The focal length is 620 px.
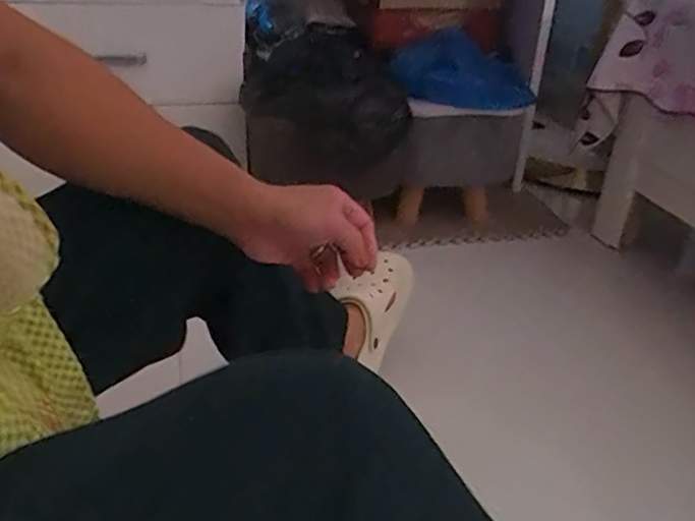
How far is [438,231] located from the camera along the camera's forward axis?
118.1 cm

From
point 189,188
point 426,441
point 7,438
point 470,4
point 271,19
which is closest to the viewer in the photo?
point 426,441

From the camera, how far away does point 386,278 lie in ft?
2.74

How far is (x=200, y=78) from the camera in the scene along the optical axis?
1.13m

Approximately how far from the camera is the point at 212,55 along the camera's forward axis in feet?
3.67

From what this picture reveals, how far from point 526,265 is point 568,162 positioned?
22.9 cm

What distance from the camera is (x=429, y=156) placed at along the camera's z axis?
3.648ft

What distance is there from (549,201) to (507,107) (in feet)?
0.88

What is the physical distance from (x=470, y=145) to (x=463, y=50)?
0.16 meters

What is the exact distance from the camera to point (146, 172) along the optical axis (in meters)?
0.43

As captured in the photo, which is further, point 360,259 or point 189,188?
point 360,259

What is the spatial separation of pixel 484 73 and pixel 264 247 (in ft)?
2.35

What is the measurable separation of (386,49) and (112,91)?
2.778ft

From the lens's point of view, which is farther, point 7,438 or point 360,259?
point 360,259

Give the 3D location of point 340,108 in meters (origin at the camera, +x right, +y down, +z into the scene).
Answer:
(-0.012, -0.258, 1.049)

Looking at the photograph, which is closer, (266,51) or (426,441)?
(426,441)

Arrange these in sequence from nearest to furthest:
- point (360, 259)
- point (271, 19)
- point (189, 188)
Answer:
point (189, 188) → point (360, 259) → point (271, 19)

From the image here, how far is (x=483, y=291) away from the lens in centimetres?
123.9

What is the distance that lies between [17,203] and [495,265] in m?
1.02

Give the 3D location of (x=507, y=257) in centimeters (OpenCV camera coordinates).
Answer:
(30.0, -0.5, 116.0)

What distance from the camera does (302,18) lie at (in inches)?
44.08

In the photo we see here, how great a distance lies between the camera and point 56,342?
0.42 m

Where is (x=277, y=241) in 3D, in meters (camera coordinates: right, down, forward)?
(-0.051, -0.014, 0.453)
